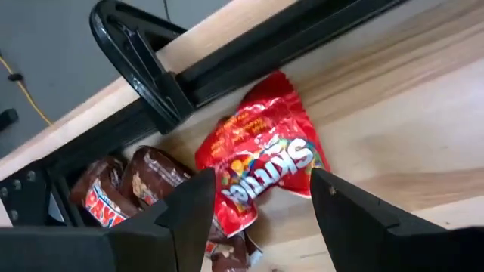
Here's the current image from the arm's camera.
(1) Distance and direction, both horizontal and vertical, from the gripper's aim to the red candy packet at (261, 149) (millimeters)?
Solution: Left 2 mm, then up 9 mm
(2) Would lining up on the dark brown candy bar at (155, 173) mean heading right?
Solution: Nope
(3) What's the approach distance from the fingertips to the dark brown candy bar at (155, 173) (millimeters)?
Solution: 28 mm
